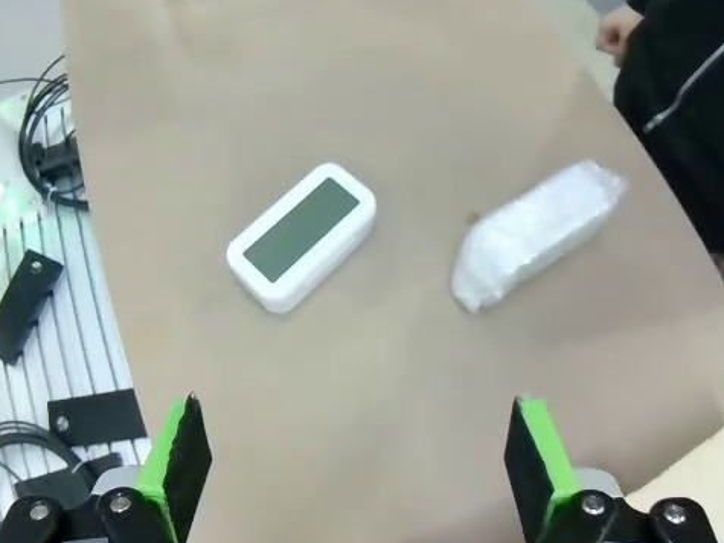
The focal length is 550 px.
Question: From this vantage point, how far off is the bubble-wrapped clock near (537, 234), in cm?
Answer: 44.8 cm.

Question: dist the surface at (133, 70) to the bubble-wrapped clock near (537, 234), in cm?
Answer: 49.2 cm.

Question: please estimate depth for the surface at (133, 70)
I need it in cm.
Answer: 59.7 cm.

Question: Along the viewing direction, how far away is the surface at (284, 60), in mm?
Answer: 604 mm.

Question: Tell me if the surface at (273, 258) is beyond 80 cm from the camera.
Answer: Nope.

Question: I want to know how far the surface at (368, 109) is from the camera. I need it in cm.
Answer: 58.0 cm.

